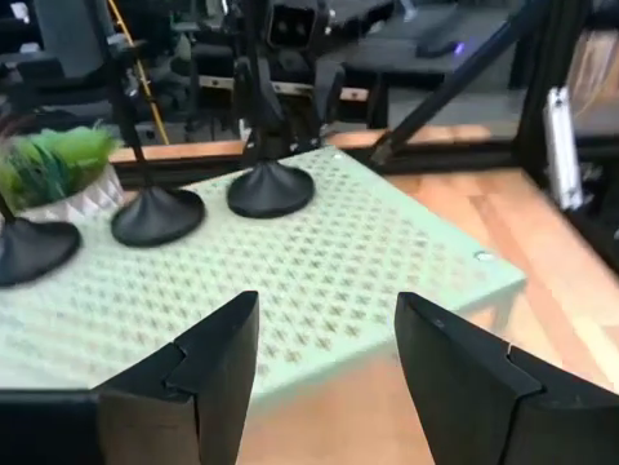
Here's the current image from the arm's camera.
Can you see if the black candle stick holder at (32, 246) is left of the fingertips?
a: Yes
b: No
a
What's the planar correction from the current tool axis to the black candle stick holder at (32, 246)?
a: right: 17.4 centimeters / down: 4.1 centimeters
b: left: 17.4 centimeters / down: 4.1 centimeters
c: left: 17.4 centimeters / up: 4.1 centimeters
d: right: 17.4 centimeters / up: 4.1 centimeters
b
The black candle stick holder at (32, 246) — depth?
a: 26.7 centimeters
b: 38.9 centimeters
a
